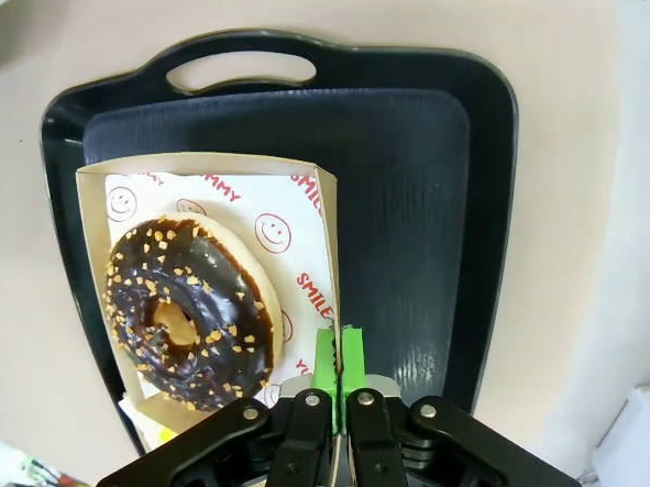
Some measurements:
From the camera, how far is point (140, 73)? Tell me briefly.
The picture puts point (140, 73) at a depth of 189 mm.
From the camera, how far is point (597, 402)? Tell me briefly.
The picture puts point (597, 402) at a depth of 1290 mm.
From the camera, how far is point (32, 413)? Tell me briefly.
The picture puts point (32, 413) at a depth of 390 mm.
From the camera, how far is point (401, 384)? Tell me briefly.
The picture puts point (401, 384) at a depth of 272 mm.
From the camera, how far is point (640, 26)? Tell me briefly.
The picture puts point (640, 26) at a depth of 772 mm.
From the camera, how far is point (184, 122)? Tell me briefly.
The picture puts point (184, 122) at a depth of 221 mm.
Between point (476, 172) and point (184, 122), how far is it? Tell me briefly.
Point (184, 122) and point (476, 172) are 171 mm apart.
